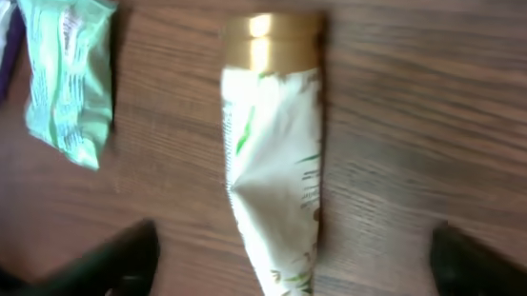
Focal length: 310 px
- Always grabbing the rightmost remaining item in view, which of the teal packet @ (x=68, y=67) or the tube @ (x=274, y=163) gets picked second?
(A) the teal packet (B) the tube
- (A) the teal packet
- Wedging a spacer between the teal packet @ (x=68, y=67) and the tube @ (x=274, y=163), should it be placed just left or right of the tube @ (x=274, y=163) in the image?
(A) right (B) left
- (B) left
